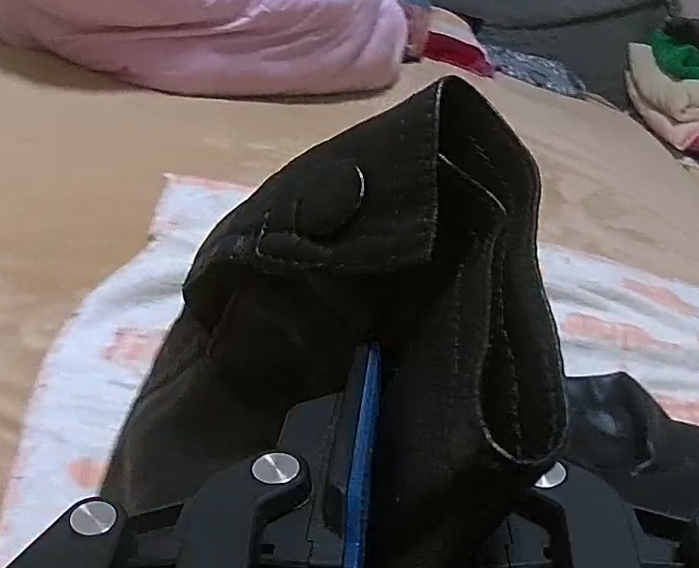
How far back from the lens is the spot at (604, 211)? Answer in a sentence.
The scene depth at the spot at (604, 211) is 93.8 cm.
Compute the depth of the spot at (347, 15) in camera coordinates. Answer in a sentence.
The distance from the camera to the spot at (347, 15) is 90.4 cm.
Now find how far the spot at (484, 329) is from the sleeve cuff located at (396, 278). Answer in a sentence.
distance from the sleeve cuff located at (396, 278) to the spot at (484, 329) is roughly 1.9 cm
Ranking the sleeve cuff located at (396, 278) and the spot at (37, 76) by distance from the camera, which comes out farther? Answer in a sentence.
Of the sleeve cuff located at (396, 278) and the spot at (37, 76), the one farther from the camera is the spot at (37, 76).
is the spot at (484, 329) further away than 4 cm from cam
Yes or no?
Yes
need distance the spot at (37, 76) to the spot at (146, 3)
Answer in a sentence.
A string stretched from the spot at (37, 76) to the spot at (146, 3) would measure 21.9 cm.
